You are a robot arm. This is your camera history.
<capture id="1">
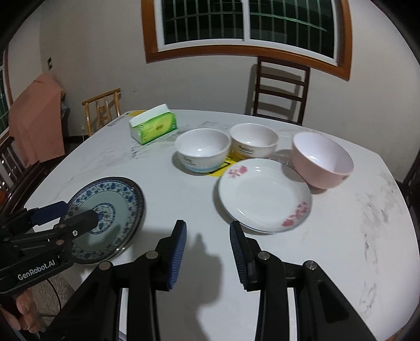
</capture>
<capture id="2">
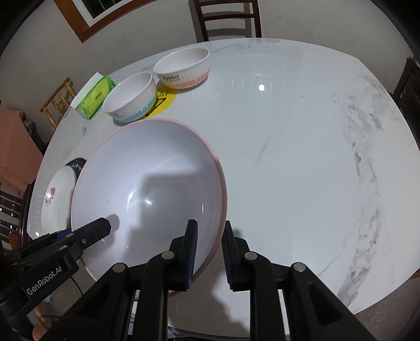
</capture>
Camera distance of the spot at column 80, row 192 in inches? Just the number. 5.0
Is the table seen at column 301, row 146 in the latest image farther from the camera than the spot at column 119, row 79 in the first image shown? No
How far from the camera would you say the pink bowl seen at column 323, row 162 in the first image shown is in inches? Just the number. 12.4
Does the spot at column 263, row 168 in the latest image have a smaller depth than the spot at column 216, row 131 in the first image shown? Yes
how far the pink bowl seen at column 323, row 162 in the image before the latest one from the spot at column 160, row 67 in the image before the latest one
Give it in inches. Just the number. 49.4
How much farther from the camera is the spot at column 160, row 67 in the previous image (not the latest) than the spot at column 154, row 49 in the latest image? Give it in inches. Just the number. 7.7
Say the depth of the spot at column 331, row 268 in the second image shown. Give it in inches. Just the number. 5.0
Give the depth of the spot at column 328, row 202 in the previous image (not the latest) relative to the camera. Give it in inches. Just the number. 10.4
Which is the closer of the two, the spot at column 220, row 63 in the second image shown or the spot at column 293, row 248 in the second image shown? spot at column 293, row 248 in the second image shown
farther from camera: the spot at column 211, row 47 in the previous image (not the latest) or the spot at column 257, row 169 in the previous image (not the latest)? spot at column 211, row 47 in the previous image (not the latest)
